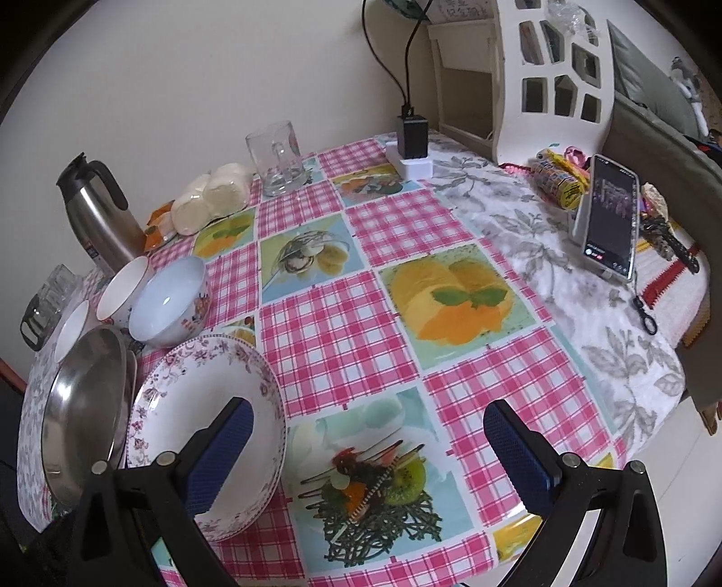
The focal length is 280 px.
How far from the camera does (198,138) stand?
42.4 cm

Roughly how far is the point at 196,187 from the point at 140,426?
0.387 metres

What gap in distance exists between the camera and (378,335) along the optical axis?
23.1cm

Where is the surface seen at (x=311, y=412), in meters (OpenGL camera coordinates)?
(-0.041, -0.071, -0.200)

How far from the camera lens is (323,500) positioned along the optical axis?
0.521 ft

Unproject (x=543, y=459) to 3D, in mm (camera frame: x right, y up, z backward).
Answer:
(53, -42, -63)

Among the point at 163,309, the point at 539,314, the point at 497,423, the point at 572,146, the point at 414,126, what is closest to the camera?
the point at 497,423

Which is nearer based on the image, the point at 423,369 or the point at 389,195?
the point at 423,369

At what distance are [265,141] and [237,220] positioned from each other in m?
0.134

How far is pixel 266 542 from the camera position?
5.52 inches

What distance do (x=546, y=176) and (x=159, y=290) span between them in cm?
55.8

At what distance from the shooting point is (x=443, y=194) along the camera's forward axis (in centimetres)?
34.3

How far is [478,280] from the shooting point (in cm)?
24.9

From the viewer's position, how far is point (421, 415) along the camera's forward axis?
0.186 metres

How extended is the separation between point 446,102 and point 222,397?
0.728 m

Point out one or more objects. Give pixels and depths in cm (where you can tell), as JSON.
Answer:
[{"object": "white rack", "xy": [542, 72]}, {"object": "phone", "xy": [609, 217]}, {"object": "steel plate", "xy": [86, 416]}, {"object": "pale blue bowl", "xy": [168, 300], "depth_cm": 26.8}, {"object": "charger block", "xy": [413, 145], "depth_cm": 34.4}, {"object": "small white bowl", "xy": [72, 325]}]

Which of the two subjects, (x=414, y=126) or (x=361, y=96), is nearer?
(x=414, y=126)

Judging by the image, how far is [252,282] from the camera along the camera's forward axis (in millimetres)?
299
